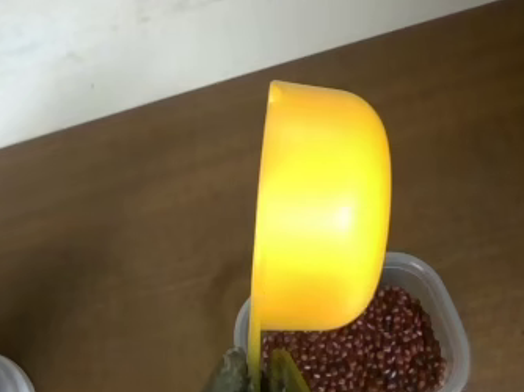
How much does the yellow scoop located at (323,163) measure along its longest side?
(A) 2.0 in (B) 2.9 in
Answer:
(A)
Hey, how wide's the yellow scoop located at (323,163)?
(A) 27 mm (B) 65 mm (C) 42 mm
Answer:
(A)
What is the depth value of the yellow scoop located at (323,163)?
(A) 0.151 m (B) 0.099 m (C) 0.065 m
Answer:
(B)
